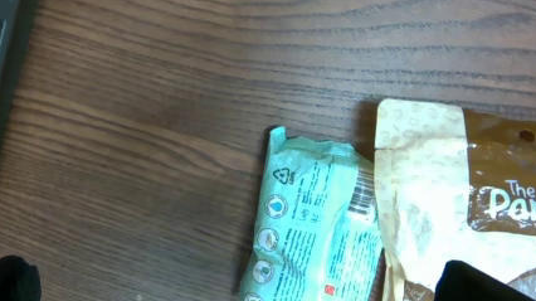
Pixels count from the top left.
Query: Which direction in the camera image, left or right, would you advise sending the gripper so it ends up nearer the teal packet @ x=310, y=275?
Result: right
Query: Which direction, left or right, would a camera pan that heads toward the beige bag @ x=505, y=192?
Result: right
